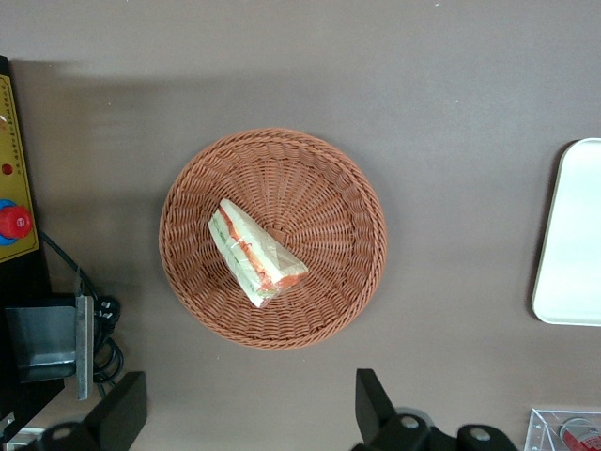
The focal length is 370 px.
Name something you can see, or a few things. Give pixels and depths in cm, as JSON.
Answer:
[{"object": "table", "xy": [423, 75], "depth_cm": 47.2}, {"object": "sandwich", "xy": [256, 253], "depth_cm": 42.2}, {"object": "basket", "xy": [319, 160], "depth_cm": 45.9}]

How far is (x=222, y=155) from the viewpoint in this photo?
0.452 m

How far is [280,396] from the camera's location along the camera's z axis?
576 millimetres

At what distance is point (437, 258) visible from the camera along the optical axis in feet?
1.716

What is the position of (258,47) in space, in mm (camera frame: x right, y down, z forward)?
(-57, -236, 469)

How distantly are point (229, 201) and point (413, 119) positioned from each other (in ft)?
0.875

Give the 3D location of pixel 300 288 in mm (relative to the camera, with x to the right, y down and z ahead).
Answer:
(-3, 84, 523)

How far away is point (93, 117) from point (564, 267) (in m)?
0.693

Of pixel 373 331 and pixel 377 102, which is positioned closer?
pixel 377 102

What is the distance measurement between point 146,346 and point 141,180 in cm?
25.6

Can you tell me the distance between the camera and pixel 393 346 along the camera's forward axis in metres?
0.553

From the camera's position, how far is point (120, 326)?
1.828 ft

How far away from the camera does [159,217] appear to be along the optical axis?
51.9 centimetres

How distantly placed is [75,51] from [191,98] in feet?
0.527

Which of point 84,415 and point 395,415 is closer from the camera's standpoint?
point 395,415

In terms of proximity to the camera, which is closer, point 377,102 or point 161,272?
point 377,102

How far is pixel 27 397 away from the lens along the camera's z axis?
50.1 centimetres

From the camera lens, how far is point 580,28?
45.6 cm
